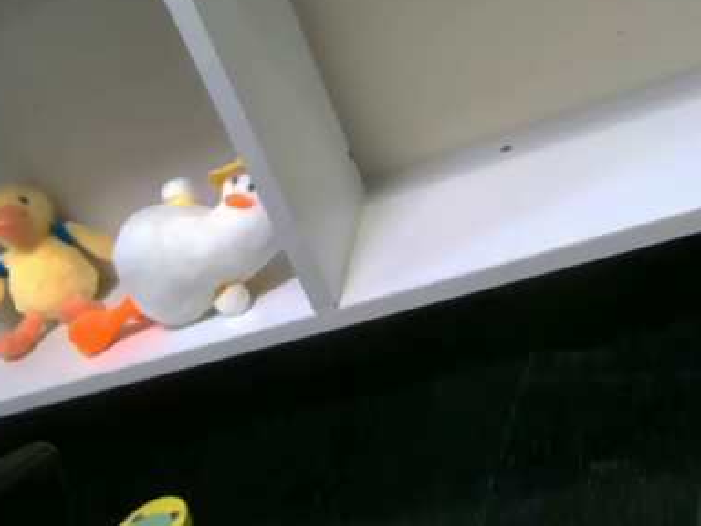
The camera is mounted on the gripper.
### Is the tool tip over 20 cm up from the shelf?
no

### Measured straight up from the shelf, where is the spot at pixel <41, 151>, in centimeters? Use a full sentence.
Measured up from the shelf, the spot at pixel <41, 151> is at 12.1 cm.

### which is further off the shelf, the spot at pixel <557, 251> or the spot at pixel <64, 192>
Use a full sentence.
The one that's higher is the spot at pixel <64, 192>.

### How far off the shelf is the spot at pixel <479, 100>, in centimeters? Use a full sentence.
The spot at pixel <479, 100> is 3.0 cm above the shelf.

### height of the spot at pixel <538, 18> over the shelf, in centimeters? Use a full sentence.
Measured up from the shelf, the spot at pixel <538, 18> is at 7.2 cm.

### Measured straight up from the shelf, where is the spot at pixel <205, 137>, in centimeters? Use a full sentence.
Relative to the shelf, the height of the spot at pixel <205, 137> is 8.6 cm.

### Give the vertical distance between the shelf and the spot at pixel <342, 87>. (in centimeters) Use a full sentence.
Relative to the shelf, the height of the spot at pixel <342, 87> is 7.7 cm.

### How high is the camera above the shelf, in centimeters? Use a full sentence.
The camera is 15.1 cm above the shelf.

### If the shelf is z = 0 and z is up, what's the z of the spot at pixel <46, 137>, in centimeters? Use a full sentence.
Relative to the shelf, the height of the spot at pixel <46, 137> is 12.9 cm.

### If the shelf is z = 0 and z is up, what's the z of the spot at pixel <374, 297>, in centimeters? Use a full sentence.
Relative to the shelf, the height of the spot at pixel <374, 297> is 0.0 cm.

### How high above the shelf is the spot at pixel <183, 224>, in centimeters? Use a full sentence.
Measured up from the shelf, the spot at pixel <183, 224> is at 6.2 cm.

